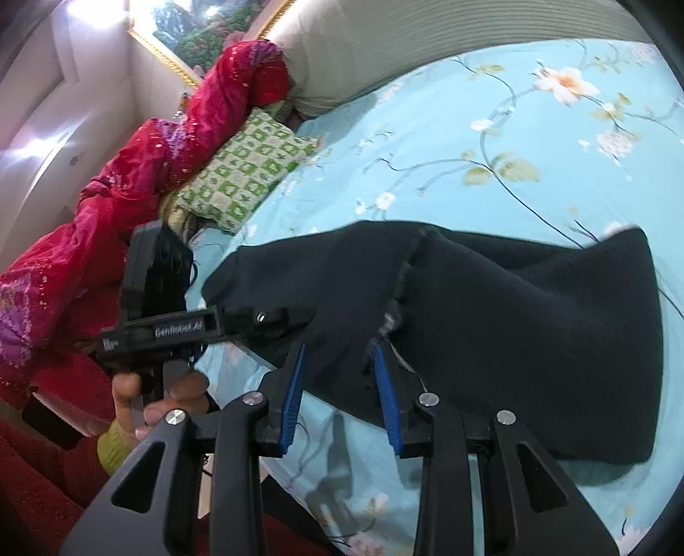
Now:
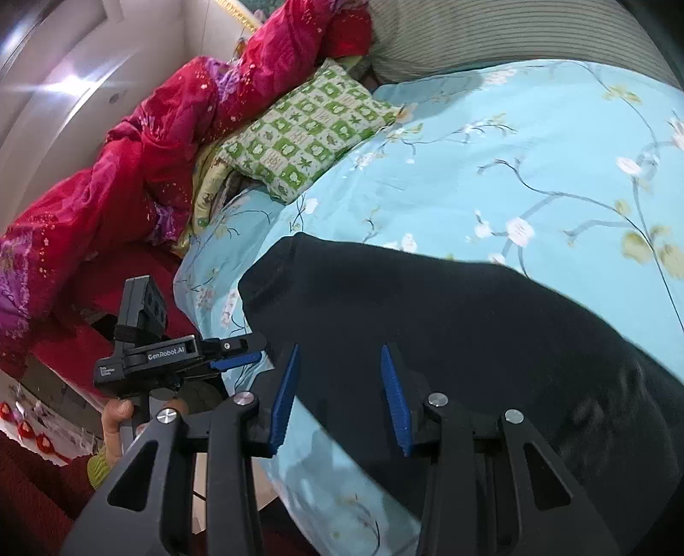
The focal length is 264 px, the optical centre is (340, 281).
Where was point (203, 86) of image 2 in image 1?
[158, 145]
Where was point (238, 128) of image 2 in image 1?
[189, 178]
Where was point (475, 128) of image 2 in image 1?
[367, 140]
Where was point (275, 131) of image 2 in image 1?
[218, 177]
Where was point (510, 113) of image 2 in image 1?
[392, 120]
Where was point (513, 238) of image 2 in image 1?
[380, 206]
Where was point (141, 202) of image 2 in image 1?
[118, 247]
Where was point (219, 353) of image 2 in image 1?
moved
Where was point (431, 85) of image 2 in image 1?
[340, 114]
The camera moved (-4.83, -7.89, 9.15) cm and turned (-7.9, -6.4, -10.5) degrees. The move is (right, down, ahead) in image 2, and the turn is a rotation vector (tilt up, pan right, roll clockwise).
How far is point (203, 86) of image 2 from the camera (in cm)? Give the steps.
Match in image 1: (158, 145)
Lens distortion: too large to triangulate
Depth by eye ≈ 38.3 cm
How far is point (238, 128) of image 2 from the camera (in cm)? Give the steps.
Match in image 1: (189, 178)
Lens distortion: too large to triangulate
Depth by eye ≈ 48.3 cm
